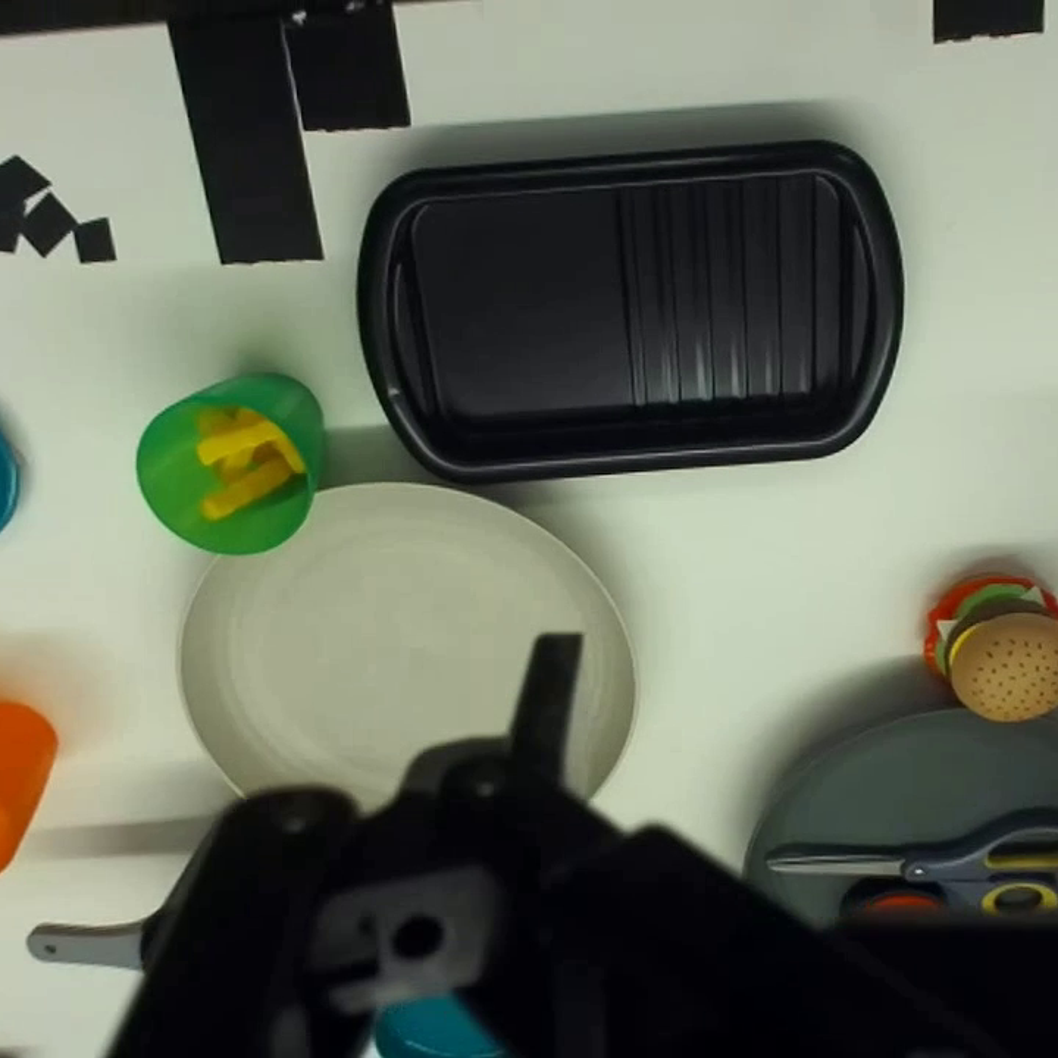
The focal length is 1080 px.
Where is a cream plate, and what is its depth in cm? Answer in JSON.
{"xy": [379, 625], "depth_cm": 60.8}
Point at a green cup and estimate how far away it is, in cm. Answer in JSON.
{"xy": [171, 469], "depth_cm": 49.7}
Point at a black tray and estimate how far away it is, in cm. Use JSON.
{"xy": [519, 309], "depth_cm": 52.6}
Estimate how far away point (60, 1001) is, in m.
0.734
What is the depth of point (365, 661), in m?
0.618
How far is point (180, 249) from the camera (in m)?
0.515
